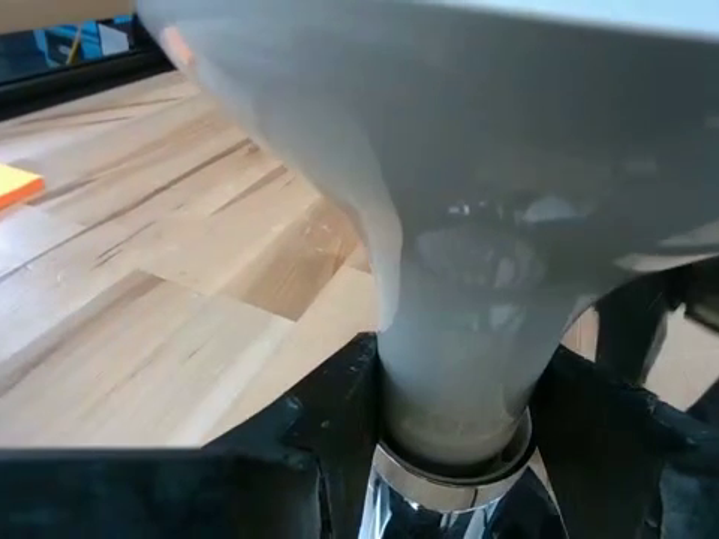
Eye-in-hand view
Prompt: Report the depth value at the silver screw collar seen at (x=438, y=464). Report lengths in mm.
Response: 91 mm

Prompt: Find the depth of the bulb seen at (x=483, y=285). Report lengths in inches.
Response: 2.5 in

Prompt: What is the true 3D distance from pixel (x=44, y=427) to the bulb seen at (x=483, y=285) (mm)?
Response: 169 mm

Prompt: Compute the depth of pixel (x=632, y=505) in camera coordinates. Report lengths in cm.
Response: 6.0 cm

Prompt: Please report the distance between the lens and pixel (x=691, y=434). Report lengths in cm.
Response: 5.9 cm

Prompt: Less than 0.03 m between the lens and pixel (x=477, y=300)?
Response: no

